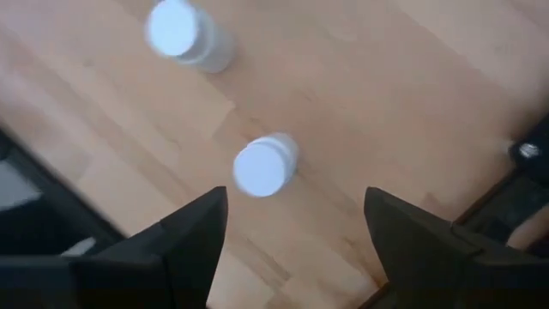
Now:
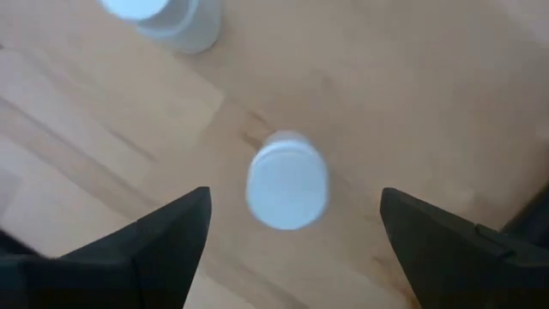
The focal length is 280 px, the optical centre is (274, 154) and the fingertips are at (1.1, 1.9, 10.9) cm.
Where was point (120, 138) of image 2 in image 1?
[159, 131]
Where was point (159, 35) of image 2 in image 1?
[189, 62]
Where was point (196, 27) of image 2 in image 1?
[214, 55]
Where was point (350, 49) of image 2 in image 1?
[325, 70]
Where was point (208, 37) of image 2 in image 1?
[224, 61]
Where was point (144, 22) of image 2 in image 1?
[180, 56]
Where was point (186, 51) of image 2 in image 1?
[208, 72]
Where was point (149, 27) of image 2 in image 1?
[183, 59]
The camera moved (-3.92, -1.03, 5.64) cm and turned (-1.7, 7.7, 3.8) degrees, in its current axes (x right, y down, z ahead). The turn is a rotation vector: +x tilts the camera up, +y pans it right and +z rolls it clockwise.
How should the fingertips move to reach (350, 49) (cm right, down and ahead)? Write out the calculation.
In image 1: (325, 70)
Lens distortion: small
With the camera's turn undone = (325, 70) rotated by (1.7, -7.7, -3.8) degrees = (281, 60)
Shift in x = 281 - 350 = -69 px
Pixels from centre = 281 - 274 = 7 px
Depth = (focal length * move right - pixels from centre * move ahead) / shift = (280 * (-3.92) - 7 * 5.64) / (-69) = (-1097.6 - 39.48) / (-69) = -1137.08 / (-69) = 16.5 cm
Right of the camera = (x - centre x) * depth / focal length = (350 - 274) * 16.5 / 280 = 4.5 cm
Down from the camera = (y - centre y) * depth / focal length = (49 - 154) * 16.5 / 280 = -6.2 cm
From the fingertips = (right, down, depth) - fingertips = (4.5, -6.2, 16.5) - (1.1, 1.9, 10.9) = (3.4, -8.1, 5.6) cm
Between the fingers? no
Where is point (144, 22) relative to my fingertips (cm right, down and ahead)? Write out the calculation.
In image 1: (180, 56)
Lens distortion: small
With the camera's turn undone = (180, 56) rotated by (1.7, -7.7, -3.8) degrees = (127, 49)
Shift in y = 49 - 22 = 27 px
Pixels from centre = 49 - 154 = -105 px
Depth = (focal length * move down - pixels from centre * move ahead) / shift = (280 * (-1.03) - (-105) * 5.64) / 27 = (-288.4 - (-592.2)) / 27 = 303.8 / 27 = 11.3 cm
Right of the camera = (x - centre x) * depth / focal length = (144 - 274) * 11.3 / 280 = -5.2 cm
Down from the camera = (y - centre y) * depth / focal length = (22 - 154) * 11.3 / 280 = -5.3 cm
From the fingertips = (right, down, depth) - fingertips = (-5.2, -5.3, 11.3) - (1.1, 1.9, 10.9) = (-6.3, -7.2, 0.4) cm
Between the fingers? no
